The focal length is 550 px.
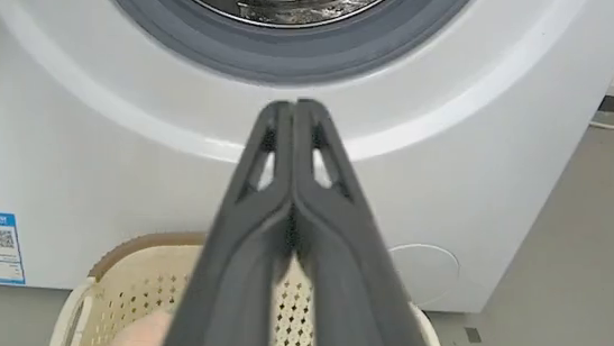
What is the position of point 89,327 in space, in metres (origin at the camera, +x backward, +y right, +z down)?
(-0.477, -0.182, 0.127)

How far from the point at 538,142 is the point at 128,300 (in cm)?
41.1

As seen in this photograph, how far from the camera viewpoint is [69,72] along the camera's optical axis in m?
0.446

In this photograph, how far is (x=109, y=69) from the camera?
45.6 centimetres

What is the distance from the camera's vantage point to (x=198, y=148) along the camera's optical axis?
1.635 ft

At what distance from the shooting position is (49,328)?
0.606 m

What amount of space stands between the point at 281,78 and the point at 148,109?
0.397ft

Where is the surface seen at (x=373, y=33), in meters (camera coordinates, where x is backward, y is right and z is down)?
(-0.458, 0.055, -0.119)

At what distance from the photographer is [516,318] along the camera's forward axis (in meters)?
0.732

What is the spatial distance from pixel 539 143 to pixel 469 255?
0.160m

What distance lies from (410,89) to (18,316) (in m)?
0.478

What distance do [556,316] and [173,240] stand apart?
51.3 cm

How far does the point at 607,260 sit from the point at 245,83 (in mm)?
653

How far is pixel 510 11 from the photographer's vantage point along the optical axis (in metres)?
0.442

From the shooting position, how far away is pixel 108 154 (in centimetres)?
49.1

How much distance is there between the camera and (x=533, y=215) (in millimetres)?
578

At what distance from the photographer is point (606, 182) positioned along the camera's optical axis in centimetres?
98.2

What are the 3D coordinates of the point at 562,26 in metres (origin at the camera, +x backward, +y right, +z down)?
(-0.434, 0.209, -0.119)
